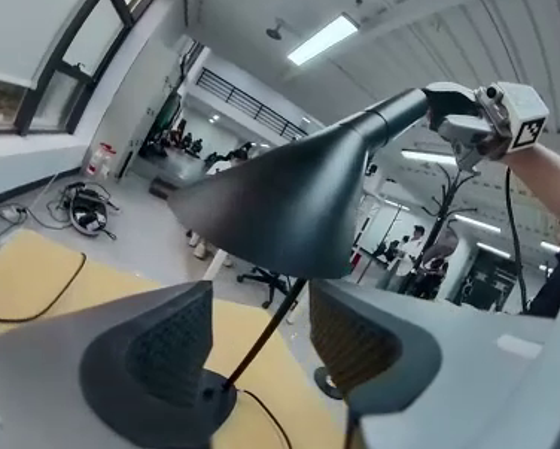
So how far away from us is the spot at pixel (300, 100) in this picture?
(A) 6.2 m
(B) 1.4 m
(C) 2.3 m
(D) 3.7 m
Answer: (D) 3.7 m
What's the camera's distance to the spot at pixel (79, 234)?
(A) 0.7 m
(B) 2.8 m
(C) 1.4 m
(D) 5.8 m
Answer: (C) 1.4 m
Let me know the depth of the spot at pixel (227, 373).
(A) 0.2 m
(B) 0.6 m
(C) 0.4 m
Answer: (C) 0.4 m
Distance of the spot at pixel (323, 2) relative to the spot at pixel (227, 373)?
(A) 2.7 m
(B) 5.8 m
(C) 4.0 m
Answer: (A) 2.7 m
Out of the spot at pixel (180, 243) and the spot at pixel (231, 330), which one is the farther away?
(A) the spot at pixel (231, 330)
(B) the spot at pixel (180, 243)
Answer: (B) the spot at pixel (180, 243)
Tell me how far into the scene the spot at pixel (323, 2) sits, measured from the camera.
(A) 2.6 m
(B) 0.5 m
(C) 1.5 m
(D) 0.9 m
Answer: (C) 1.5 m
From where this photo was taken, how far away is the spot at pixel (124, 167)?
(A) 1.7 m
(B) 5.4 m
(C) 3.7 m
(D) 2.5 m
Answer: (D) 2.5 m
